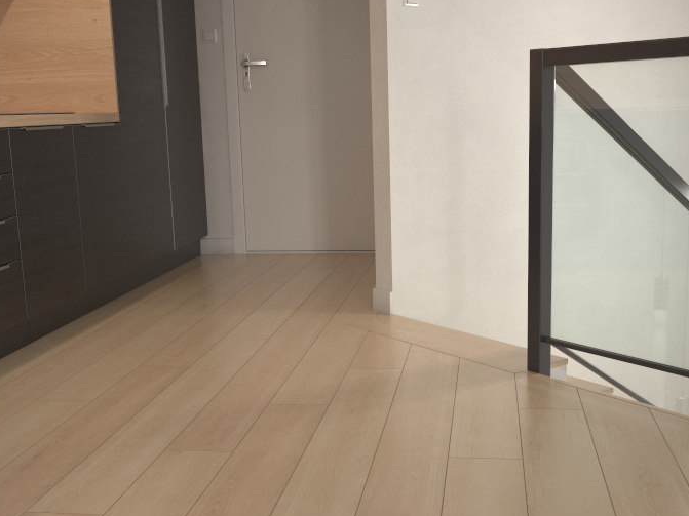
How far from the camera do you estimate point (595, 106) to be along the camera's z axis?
2597 millimetres

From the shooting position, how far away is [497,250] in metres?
4.08

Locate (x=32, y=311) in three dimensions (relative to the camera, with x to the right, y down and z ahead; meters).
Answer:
(-1.15, 0.20, 3.38)

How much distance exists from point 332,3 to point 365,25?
8.7 inches

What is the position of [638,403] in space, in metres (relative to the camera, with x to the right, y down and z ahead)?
(0.83, 0.41, 2.54)

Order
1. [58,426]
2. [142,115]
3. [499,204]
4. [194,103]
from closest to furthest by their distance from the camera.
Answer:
1. [58,426]
2. [499,204]
3. [142,115]
4. [194,103]

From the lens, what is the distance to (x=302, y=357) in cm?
315

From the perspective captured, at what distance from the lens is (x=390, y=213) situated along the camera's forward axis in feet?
12.1

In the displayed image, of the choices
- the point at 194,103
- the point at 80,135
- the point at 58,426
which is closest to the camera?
the point at 58,426

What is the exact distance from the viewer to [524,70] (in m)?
4.04

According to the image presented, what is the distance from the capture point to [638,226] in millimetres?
2523

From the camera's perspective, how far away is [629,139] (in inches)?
99.0

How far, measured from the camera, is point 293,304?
402 cm

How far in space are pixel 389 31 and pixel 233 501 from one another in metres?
2.17

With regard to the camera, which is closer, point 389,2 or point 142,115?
point 389,2

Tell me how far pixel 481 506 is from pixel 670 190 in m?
1.05

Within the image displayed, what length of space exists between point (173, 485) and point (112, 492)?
5.3 inches

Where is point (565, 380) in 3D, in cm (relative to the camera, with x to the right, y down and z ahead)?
(74, 41, 302)

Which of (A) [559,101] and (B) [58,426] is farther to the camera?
(A) [559,101]

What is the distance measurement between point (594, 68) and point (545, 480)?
120 cm

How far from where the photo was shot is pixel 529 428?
7.82 feet

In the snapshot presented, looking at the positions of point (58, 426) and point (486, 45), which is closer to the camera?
point (58, 426)

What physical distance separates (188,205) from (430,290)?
1824 millimetres
